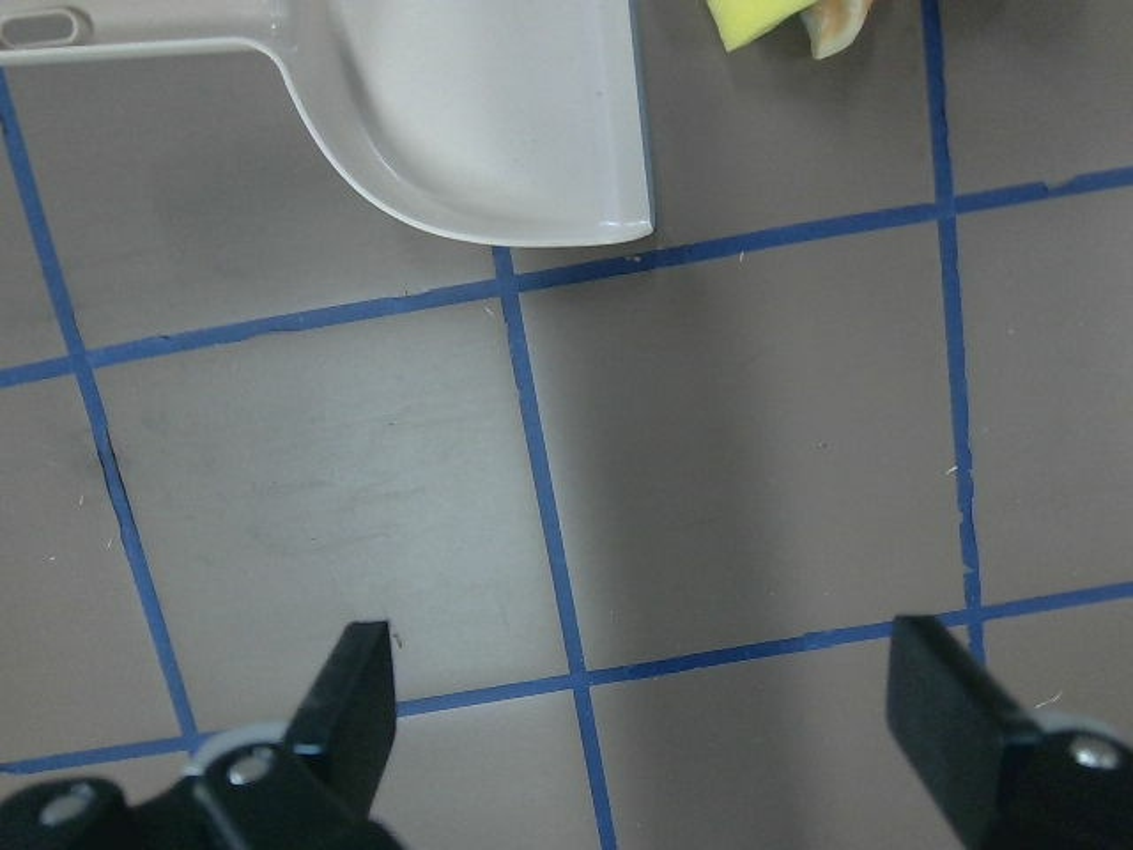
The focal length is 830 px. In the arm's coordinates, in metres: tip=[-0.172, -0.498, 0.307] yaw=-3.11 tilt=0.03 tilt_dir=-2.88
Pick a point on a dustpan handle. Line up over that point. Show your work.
Dustpan handle: at (41, 30)
Going straight down, the gripper lands at: (598, 383)
Error right in the image ≈ -0.231 m
Error up in the image ≈ 0.166 m
Image right, in the arm's axes = (cos(yaw), sin(yaw)) = (cos(-3.11), sin(-3.11)) = (-1.000, -0.032)
Image up, in the arm's axes = (-sin(yaw), cos(yaw)) = (0.032, -1.000)
Move = error right × image right + error up × image up = -0.231 × (-1.000, -0.032) + 0.166 × (0.032, -1.000) = (0.236, -0.159) m
Target = tip + move = (-0.172, -0.498) + (0.236, -0.159) = (0.064, -0.657) m
Distance to move = √(0.236² + (-0.159)²) = 0.285 m
Lined up already (within 0.02 m)? 0.285 ≥ 0.02, so no
